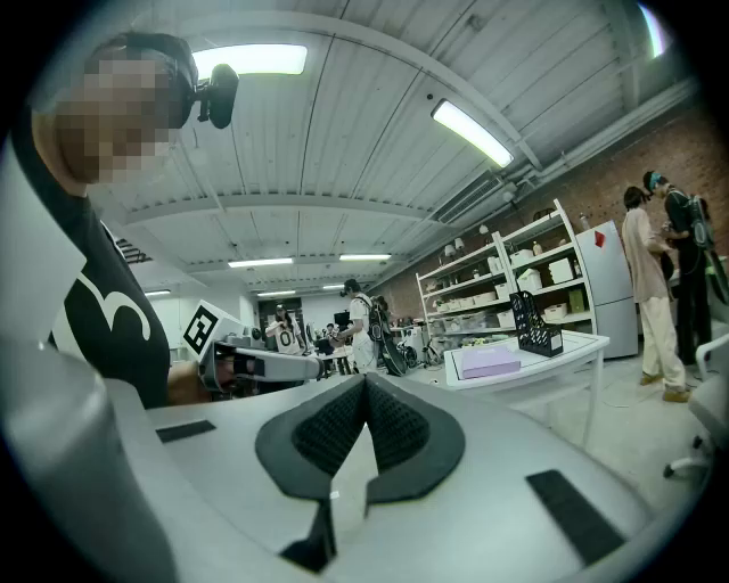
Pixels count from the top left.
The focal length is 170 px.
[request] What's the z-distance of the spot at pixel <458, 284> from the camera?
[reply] 2.94 m
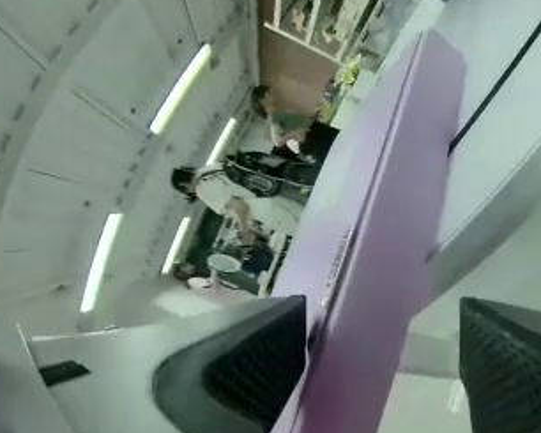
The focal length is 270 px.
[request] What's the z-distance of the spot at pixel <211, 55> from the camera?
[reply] 3.31 m
